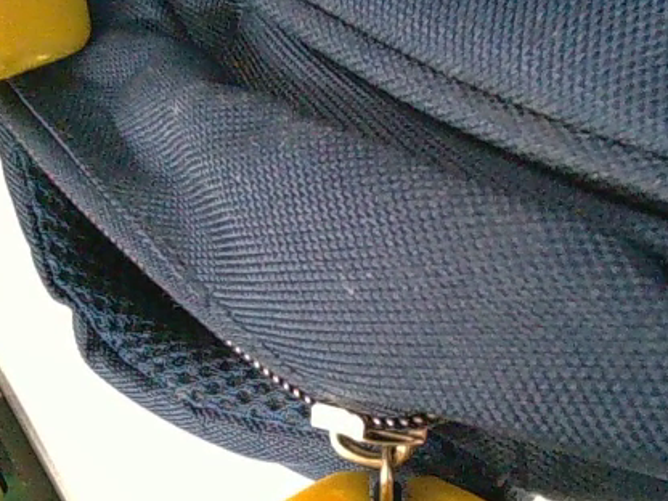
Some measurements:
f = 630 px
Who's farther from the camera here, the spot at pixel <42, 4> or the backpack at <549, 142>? the spot at pixel <42, 4>
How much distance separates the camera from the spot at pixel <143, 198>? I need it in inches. 3.6 in
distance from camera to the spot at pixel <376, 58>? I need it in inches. 2.9 in
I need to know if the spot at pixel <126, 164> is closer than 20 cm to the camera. yes
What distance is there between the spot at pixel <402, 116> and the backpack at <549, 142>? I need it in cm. 1.9 cm
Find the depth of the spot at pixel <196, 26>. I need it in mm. 100 mm
